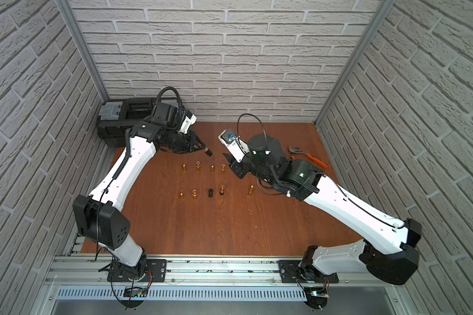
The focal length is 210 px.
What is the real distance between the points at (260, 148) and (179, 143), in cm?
28.6
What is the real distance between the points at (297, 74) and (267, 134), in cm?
33.6
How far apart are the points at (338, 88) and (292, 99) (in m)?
0.217
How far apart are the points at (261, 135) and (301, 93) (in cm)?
76.8
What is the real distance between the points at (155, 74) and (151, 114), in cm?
48.9
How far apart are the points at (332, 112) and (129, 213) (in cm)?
113.2
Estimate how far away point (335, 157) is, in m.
1.114
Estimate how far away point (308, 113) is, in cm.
123.1
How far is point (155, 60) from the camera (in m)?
0.982
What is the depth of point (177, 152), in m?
0.711
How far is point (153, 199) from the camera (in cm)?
93.5
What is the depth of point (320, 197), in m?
0.438
